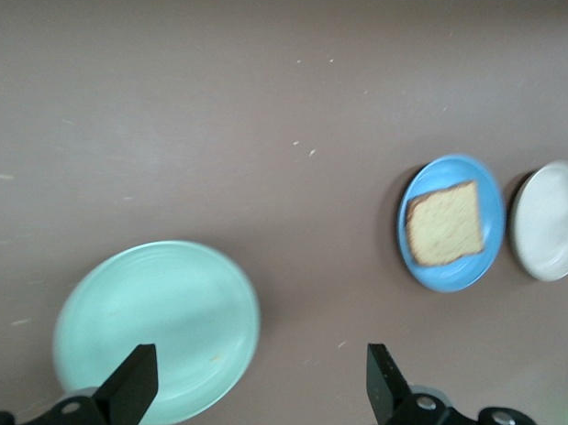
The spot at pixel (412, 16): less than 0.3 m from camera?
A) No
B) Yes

A

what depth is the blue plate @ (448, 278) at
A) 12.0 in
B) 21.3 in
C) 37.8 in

B

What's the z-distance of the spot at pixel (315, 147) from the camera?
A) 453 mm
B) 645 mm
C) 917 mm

A

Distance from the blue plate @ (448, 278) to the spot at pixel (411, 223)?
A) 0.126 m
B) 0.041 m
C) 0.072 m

A

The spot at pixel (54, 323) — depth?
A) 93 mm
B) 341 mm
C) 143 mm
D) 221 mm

B

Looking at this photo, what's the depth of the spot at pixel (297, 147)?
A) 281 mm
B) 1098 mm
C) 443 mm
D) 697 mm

C

